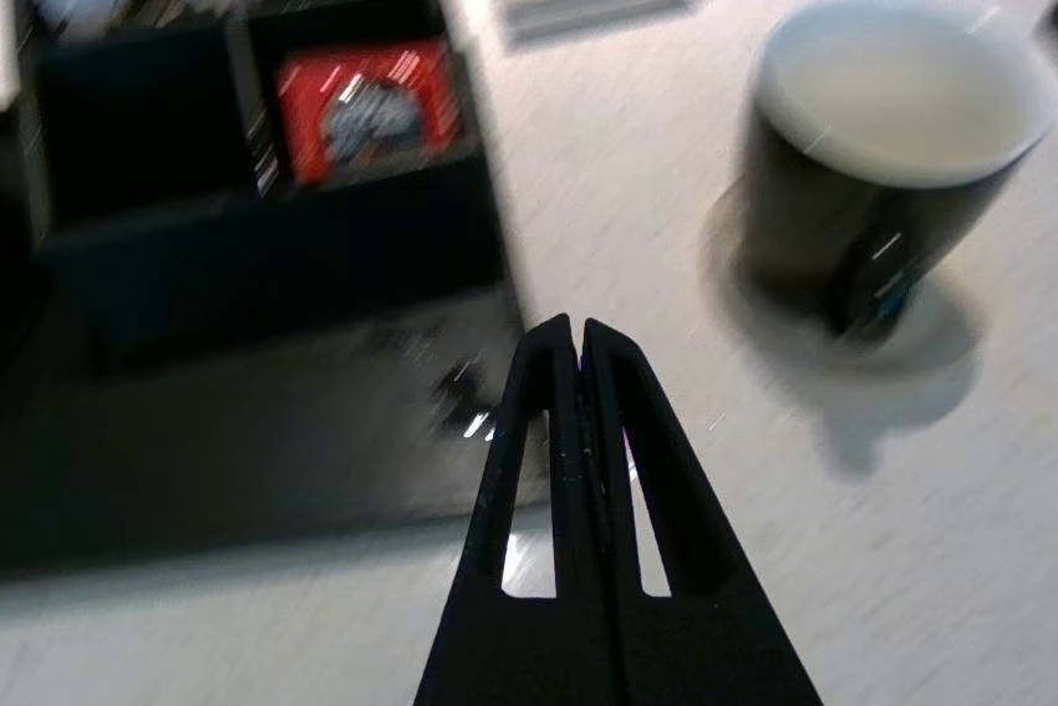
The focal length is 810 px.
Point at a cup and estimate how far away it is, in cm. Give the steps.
Pixel: (901, 112)
Edges: (760, 56), (975, 222)
Span in the image = sqrt((975 - 760)**2 + (222 - 56)**2) = 272 px
True span ~ 8.8 cm
Distance = focal length * true span / span in the image = 810 * 8.8 / 272 = 26.2 cm
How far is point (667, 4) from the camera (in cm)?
43.7
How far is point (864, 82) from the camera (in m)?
0.282
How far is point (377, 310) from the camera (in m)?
0.329
